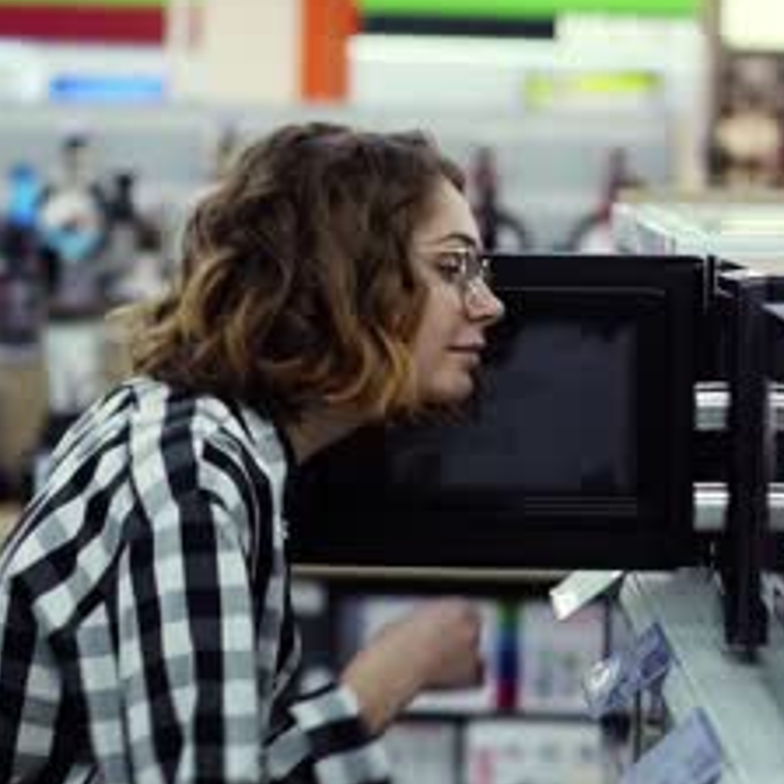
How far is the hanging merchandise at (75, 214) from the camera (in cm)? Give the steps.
Edges: (65, 137), (81, 316)
Physical size ≈ 32.9 cm
Size in pixels = √((81 - 65)² + (316 - 137)²) = 180 px
Focal length ≈ 2600 px
Distance from the camera = focal length · physical size / size in pixels = 2600 · 32.9 / 180 = 475.2 cm
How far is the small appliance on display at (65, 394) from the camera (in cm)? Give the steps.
Edges: (48, 321), (37, 491)
Physical size ≈ 30.0 cm
Size in pixels = √((48 - 37)² + (491 - 321)²) = 170 px
Distance from the camera = focal length · physical size / size in pixels = 2600 · 30.0 / 170 = 458.8 cm
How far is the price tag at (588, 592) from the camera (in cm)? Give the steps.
Edges: (555, 618), (624, 572)
Physical size ≈ 7.7 cm
Size in pixels = √((624 - 555)² + (618 - 572)²) = 83 px
Distance from the camera = focal length · physical size / size in pixels = 2600 · 7.7 / 83 = 241.2 cm
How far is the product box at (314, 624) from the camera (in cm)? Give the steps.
Edges: (301, 577), (314, 684)
Physical size ≈ 19.2 cm
Size in pixels = √((314 - 301)² + (684 - 577)²) = 108 px
Distance from the camera = focal length · physical size / size in pixels = 2600 · 19.2 / 108 = 462.2 cm
